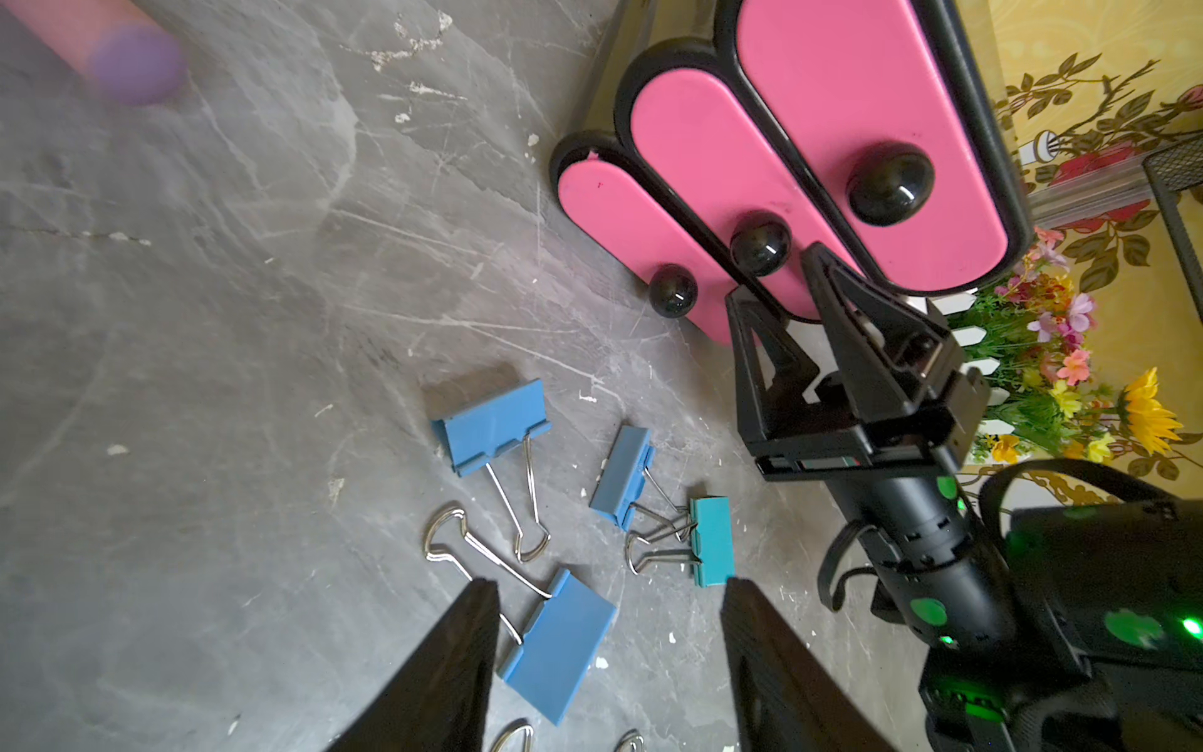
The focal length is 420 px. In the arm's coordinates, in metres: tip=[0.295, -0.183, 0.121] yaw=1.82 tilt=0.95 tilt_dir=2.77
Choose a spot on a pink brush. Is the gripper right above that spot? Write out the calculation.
Pink brush: pixel (144, 69)
Where the gripper would land: (437, 544)
Offset right in the image ≈ -0.110 m
Offset up in the image ≈ 0.138 m
Image right, in the arm's axes = (cos(yaw), sin(yaw)) = (cos(1.82), sin(1.82)) = (-0.247, 0.969)
Image up, in the arm's axes = (-sin(yaw), cos(yaw)) = (-0.969, -0.247)
Move = offset right * image right + offset up * image up = -0.110 * (-0.247, 0.969) + 0.138 * (-0.969, -0.247) = (-0.107, -0.141) m
New position = tip + move = (0.295, -0.183) + (-0.107, -0.141) = (0.188, -0.324) m
Length of the move = sqrt((-0.107)^2 + (-0.141)^2) = 0.177 m
Lined up (within 0.02 m)? 0.177 >= 0.02, so no
